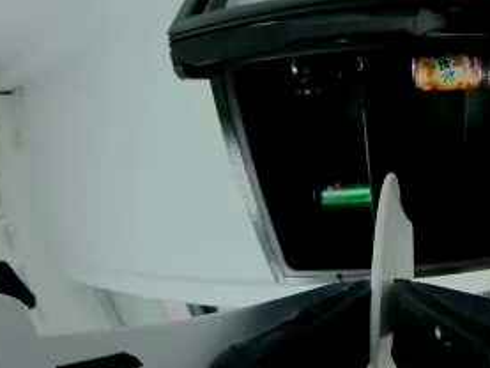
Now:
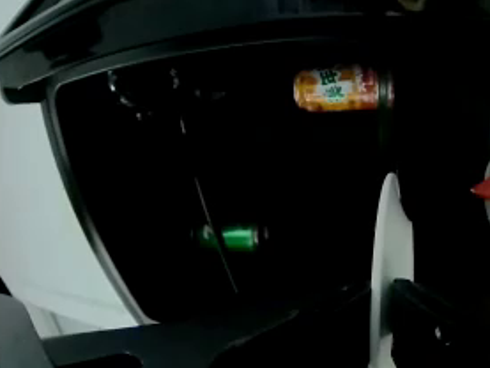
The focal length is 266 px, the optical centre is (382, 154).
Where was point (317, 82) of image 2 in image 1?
[436, 67]
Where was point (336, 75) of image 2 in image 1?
[450, 61]
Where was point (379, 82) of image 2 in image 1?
[482, 67]
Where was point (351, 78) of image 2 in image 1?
[461, 64]
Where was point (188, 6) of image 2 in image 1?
[431, 18]
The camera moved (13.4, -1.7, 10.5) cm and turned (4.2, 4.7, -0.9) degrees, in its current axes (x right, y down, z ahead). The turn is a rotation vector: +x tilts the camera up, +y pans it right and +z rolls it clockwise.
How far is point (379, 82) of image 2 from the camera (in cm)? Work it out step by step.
Same point in image 1: (482, 67)
Lens distortion: too large to triangulate
Estimated depth ≈ 32.7 cm
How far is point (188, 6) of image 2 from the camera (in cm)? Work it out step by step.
Same point in image 1: (431, 18)
Lens distortion: too large to triangulate
Estimated depth ≈ 11.9 cm
